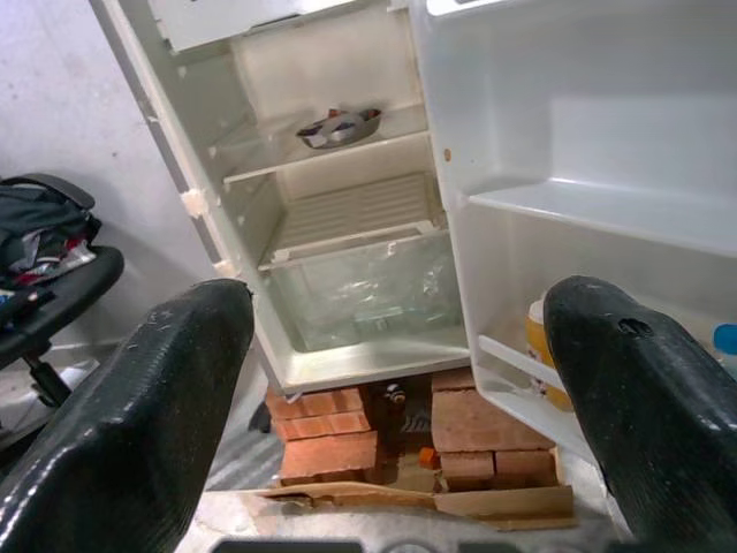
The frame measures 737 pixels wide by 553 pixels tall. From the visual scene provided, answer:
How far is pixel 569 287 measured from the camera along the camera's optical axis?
9.4 centimetres

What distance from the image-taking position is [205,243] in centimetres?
76.8

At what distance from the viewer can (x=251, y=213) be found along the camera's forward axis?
0.885m

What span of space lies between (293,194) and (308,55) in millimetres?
292

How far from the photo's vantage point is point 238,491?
3.362ft

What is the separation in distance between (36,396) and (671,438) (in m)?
1.761

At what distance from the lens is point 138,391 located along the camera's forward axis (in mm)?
60

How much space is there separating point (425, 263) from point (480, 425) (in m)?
0.301

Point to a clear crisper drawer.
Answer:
(369, 289)

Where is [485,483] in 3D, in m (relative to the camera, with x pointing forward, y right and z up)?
(0.854, 0.206, -0.376)

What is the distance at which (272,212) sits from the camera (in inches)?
38.65

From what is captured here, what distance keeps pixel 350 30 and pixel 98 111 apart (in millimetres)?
664

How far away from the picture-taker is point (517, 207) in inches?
20.06

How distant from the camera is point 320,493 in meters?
0.931

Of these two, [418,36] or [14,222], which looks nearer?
[418,36]

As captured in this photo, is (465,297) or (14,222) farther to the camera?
(14,222)

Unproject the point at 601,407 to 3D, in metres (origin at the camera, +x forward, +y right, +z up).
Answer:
(0.080, 0.039, -0.022)

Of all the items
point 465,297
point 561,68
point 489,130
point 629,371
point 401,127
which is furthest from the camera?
point 401,127
